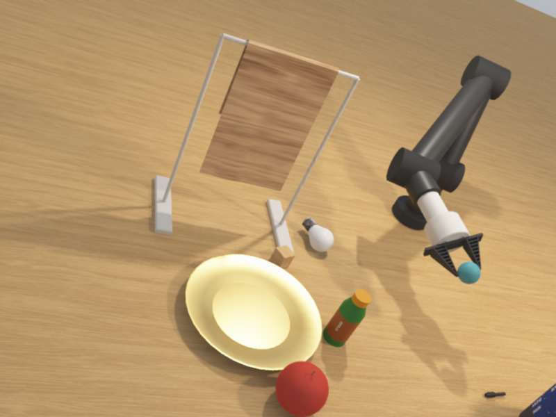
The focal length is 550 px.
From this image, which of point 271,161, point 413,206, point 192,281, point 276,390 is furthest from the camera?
point 413,206

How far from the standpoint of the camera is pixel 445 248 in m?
1.008

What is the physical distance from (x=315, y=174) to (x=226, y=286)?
1.660 ft

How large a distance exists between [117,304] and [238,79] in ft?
1.337

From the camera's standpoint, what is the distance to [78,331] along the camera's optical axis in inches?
31.07

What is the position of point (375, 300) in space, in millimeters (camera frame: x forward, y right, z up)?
(1102, 194, -183)

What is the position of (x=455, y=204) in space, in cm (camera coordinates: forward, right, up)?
(156.1, 50.0, 1.1)

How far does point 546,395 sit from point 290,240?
1.755ft

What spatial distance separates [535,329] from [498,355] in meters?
0.183

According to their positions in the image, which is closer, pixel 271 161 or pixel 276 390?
pixel 276 390

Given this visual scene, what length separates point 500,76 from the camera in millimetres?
1254

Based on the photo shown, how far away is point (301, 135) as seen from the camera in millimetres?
1002

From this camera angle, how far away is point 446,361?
1.048 m

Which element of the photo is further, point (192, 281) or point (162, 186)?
point (162, 186)

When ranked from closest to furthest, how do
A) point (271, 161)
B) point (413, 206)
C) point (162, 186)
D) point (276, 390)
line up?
1. point (276, 390)
2. point (271, 161)
3. point (162, 186)
4. point (413, 206)

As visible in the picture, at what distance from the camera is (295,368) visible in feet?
2.642

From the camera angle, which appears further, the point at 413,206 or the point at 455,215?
the point at 413,206

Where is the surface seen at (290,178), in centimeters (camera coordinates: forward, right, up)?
(132.4, 3.1, 7.0)

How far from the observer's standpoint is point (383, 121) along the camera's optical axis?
1815 mm

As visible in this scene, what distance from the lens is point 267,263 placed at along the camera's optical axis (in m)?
1.024

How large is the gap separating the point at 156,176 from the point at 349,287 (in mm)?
445

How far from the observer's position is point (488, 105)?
7.902 feet

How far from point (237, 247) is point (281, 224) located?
0.129 metres
